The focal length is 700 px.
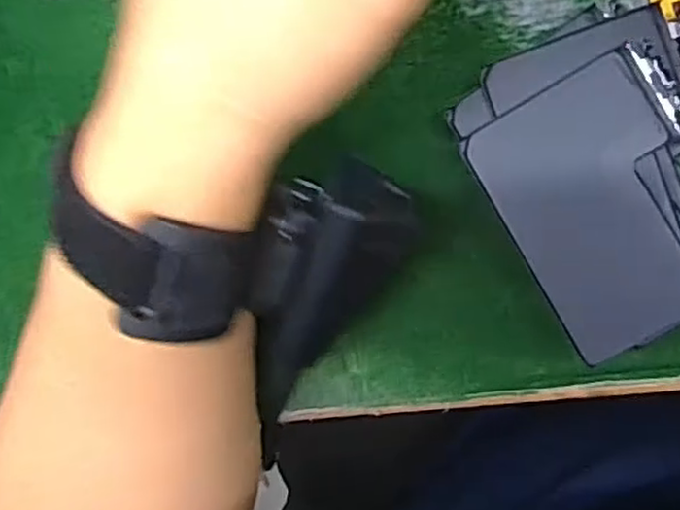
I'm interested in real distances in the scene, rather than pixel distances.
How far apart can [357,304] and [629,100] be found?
0.111m

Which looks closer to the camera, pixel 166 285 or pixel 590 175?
pixel 166 285

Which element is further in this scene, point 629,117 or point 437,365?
point 437,365

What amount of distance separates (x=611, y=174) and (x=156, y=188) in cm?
13.8

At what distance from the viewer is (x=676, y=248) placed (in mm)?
213

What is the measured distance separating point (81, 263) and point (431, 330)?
0.420 ft

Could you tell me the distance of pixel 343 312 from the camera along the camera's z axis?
9.13 inches

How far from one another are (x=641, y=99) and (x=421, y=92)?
83mm

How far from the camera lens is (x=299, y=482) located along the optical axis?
50.4cm

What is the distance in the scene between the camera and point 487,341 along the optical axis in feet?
0.859

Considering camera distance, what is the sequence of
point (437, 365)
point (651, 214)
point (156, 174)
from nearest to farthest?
point (156, 174), point (651, 214), point (437, 365)

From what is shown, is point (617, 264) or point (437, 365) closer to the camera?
point (617, 264)

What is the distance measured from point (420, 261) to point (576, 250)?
64mm

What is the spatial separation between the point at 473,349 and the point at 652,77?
0.117m

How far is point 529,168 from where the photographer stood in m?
0.226

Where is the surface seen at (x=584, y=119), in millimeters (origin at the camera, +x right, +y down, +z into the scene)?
(80, -45, 221)

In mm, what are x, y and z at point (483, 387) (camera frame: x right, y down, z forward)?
(55, 50, 262)

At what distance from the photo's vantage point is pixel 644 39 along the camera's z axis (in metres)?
0.217

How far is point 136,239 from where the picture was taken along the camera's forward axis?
7.26 inches

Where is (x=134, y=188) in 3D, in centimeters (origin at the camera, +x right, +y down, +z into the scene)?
(-4.9, -1.6, 17.9)

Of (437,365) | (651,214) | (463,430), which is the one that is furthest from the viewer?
(463,430)

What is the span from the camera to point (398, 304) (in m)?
0.270

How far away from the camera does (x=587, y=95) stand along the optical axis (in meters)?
0.221
